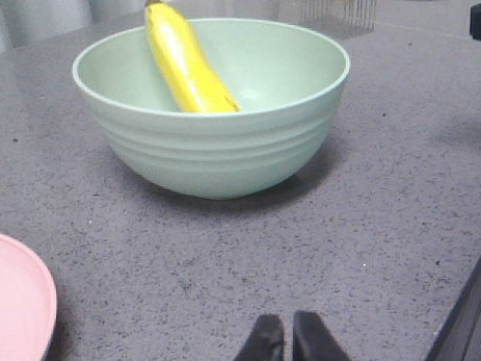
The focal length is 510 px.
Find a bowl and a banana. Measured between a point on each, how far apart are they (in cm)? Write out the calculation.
Bowl: at (283, 70), depth ≈ 44.7 cm
Banana: at (197, 88), depth ≈ 39.5 cm
Difference across the image ≈ 7.2 cm
Depth difference = 44.7 − 39.5 = 5.2 cm
Straight-line distance = √(difference across the image² + depth difference²) = √(7.2² + 5.2²) = 8.9 cm
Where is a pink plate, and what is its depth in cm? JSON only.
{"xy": [4, 291], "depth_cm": 28.9}
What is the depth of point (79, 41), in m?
0.644
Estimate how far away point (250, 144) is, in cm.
31.1
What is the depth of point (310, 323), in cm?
10.7
